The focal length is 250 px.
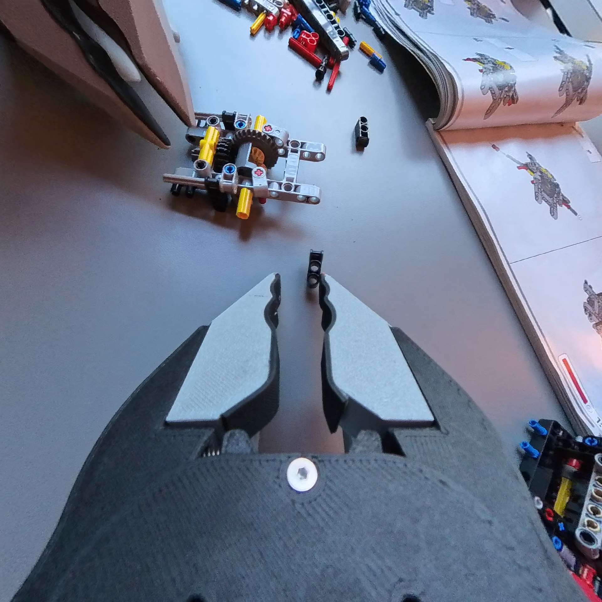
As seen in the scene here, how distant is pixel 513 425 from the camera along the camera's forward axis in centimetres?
16.4

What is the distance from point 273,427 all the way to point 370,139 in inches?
8.62

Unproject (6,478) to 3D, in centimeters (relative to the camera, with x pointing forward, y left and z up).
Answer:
(10.6, 12.3, -7.4)

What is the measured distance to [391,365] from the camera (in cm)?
7.9

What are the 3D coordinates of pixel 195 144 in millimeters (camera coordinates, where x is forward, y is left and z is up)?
(162, 68, 100)

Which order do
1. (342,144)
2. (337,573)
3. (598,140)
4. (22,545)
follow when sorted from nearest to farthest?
(337,573) → (22,545) → (342,144) → (598,140)

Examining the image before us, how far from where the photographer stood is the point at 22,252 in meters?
0.13

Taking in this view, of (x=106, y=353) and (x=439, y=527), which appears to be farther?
(x=106, y=353)

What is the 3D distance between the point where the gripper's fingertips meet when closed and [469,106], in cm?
19.3

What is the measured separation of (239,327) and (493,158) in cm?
26.5

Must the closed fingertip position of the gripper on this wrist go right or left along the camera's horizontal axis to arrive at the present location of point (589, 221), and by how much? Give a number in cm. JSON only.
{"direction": "right", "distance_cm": 25.9}

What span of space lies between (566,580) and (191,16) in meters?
0.33

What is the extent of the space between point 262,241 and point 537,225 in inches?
9.01

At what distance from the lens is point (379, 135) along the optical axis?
205 millimetres

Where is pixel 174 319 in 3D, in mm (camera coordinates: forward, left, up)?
(136, 68, -10)

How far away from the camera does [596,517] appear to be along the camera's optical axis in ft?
0.41

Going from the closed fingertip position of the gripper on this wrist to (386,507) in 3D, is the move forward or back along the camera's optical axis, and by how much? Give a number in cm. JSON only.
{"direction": "back", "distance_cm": 10.7}

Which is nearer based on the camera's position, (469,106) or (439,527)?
(439,527)

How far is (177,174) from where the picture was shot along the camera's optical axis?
0.479 ft

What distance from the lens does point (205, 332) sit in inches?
3.61

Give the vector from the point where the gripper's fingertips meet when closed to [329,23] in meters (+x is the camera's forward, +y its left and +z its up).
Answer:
(0.052, -0.023, 0.211)

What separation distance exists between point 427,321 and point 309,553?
157 mm

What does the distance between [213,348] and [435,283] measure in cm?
16.0

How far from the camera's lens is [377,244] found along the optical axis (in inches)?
7.00

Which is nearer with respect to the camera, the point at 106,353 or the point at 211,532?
the point at 211,532

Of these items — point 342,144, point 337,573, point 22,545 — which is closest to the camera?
point 337,573

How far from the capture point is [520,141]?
234 mm
